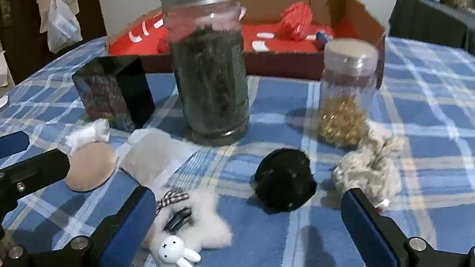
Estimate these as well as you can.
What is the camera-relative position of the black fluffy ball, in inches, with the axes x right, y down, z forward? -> (0.9, 1.2, 5.5)
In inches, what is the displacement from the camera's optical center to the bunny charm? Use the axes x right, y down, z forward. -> (-1.3, 2.4, 5.2)
